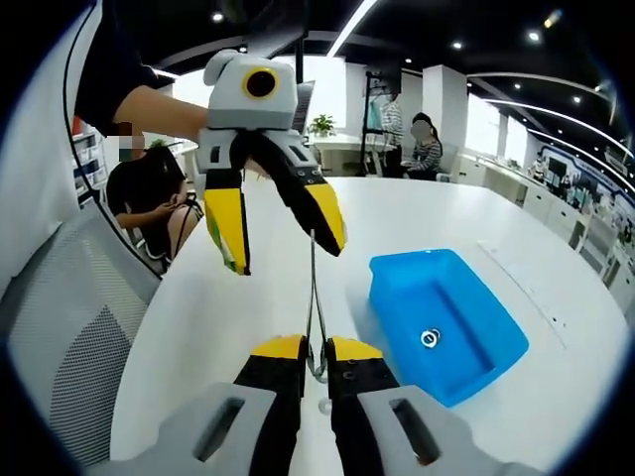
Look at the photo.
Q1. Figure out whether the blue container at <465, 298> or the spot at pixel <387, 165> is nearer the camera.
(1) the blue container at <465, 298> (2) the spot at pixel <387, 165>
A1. (1)

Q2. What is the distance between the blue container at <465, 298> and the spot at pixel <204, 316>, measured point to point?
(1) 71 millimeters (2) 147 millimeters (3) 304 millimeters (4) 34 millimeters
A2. (3)

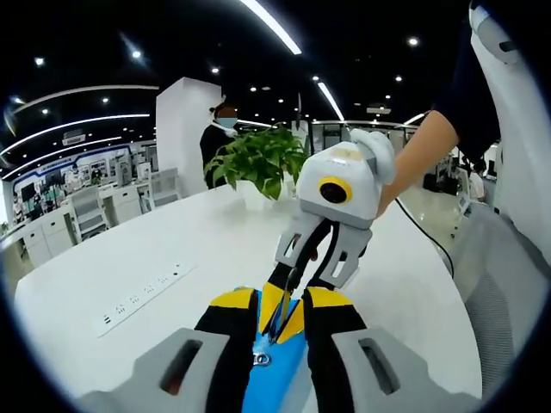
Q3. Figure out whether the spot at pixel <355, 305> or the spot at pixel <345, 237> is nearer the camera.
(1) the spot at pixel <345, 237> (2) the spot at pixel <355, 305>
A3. (1)

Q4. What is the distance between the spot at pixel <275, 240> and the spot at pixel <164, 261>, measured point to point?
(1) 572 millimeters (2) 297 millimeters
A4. (2)

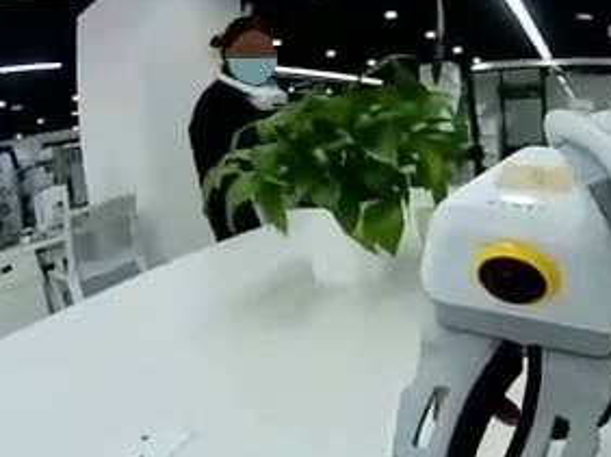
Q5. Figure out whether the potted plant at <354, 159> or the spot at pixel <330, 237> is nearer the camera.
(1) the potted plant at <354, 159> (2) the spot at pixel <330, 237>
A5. (1)

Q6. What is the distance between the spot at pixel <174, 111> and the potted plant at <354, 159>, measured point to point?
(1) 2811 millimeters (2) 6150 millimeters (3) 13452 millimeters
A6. (1)

